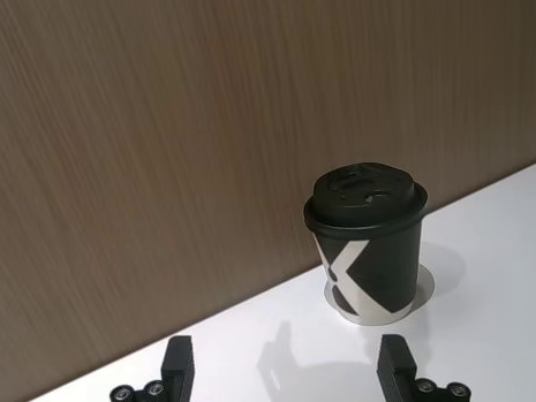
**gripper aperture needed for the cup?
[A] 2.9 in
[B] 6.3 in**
A

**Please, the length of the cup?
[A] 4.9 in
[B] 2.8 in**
A

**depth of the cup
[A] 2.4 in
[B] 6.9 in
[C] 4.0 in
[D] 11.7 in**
D

